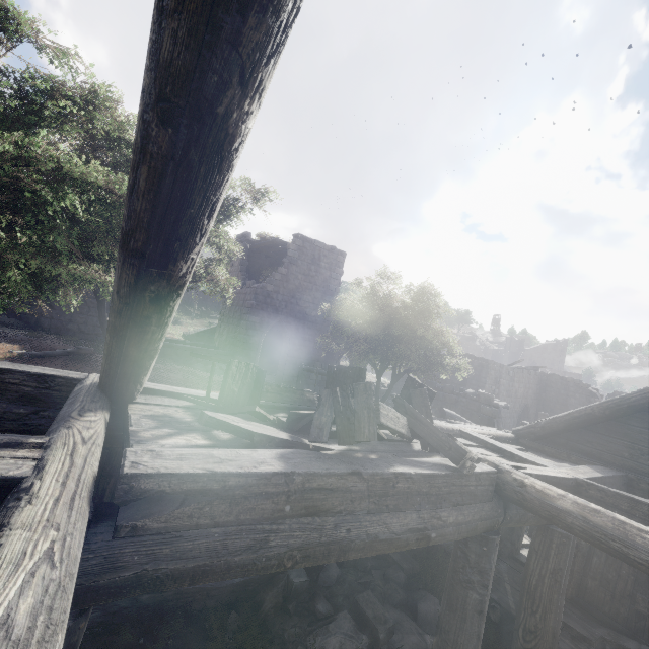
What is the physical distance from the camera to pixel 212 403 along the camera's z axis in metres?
3.91

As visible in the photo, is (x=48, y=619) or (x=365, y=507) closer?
(x=48, y=619)

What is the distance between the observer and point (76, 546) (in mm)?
1500

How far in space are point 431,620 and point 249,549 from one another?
212 inches

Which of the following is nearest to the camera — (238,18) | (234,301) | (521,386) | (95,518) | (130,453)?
(238,18)

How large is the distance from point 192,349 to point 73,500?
59.3 feet

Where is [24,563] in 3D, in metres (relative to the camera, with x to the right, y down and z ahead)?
(-1.13, 0.90, 1.22)

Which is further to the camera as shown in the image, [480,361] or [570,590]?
[480,361]

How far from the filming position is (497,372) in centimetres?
2472

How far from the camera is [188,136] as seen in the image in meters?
1.35

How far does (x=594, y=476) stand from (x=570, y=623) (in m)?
2.98

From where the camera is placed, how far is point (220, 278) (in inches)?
515

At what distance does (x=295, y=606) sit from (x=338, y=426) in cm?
423

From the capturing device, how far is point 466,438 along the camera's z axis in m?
6.98

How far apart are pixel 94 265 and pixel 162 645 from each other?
5.37m

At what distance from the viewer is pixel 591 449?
23.9ft

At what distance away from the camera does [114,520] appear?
2.10 meters

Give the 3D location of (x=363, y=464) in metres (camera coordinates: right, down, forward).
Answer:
(0.38, 1.37, 3.17)

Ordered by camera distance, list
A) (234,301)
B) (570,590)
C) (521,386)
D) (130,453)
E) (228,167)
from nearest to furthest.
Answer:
(228,167) → (130,453) → (570,590) → (234,301) → (521,386)

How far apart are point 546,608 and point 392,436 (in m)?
3.61

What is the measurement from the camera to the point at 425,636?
5.12m

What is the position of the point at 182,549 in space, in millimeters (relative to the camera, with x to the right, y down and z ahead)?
(-966, 1522, 2199)

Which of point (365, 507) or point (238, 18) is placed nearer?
point (238, 18)
